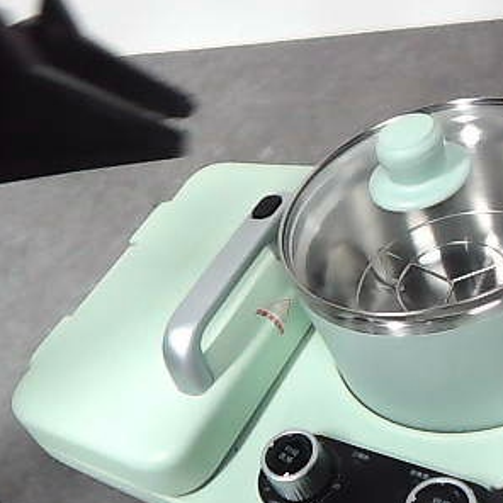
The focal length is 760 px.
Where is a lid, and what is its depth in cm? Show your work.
Location: (427, 226)
Edge pixels: (407, 114), (481, 311)
Span in pixels = √((481 − 407)² + (311 − 114)²) = 210 px
Real span ≈ 9.8 cm
Distance from the camera = focal length × real span / span in pixels = 760 × 9.8 / 210 = 35.5 cm
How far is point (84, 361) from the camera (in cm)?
49.7
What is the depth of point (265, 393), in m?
0.455
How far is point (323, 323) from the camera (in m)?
0.373
